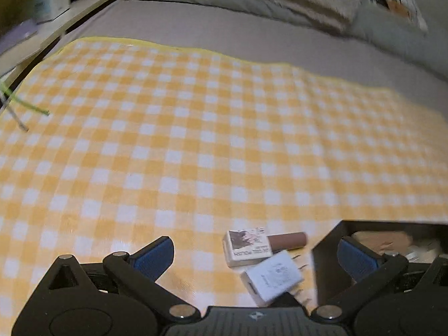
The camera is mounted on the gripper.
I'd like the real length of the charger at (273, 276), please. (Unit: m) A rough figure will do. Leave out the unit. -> 0.05
